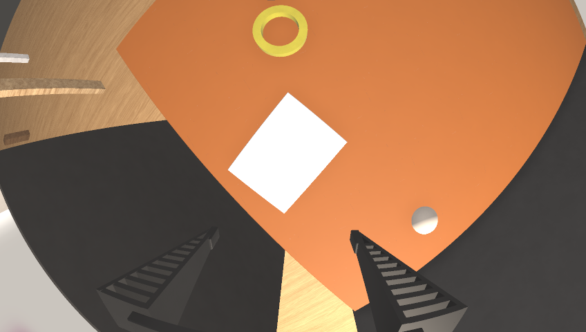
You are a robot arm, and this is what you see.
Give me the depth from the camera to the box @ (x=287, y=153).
The depth is 435 mm.
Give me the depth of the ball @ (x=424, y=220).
The depth is 445 mm.
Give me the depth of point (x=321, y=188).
The depth is 495 mm.
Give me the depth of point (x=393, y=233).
The depth is 518 mm.
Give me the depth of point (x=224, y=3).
The depth is 403 mm.
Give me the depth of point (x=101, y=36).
The depth is 1161 mm.
